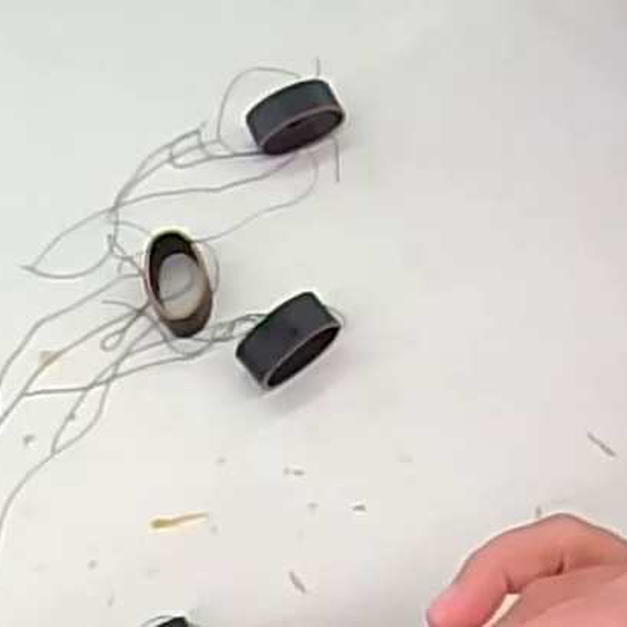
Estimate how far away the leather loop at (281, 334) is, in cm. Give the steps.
Endpoints: (249, 372), (326, 306)
Physical span ≈ 3.8 cm
Span in the image = √((326 − 249)² + (372 − 306)²) = 101 px
Focal length ≈ 1030 px
Distance = focal length × physical span ÷ span in the image = 1030 × 3.8 ÷ 101 = 38.8 cm
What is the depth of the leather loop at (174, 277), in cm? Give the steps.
Endpoints: (160, 231), (193, 336)
Physical span ≈ 4.3 cm
Span in the image = √((193 − 160)² + (336 − 231)²) = 110 px
Distance = focal length × physical span ÷ span in the image = 1030 × 4.3 ÷ 110 = 40.3 cm
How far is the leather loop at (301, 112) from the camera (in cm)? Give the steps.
Endpoints: (251, 138), (336, 95)
Physical span ≈ 4.1 cm
Span in the image = √((336 − 251)² + (138 − 95)²) = 95 px
Distance = focal length × physical span ÷ span in the image = 1030 × 4.1 ÷ 95 = 44.5 cm
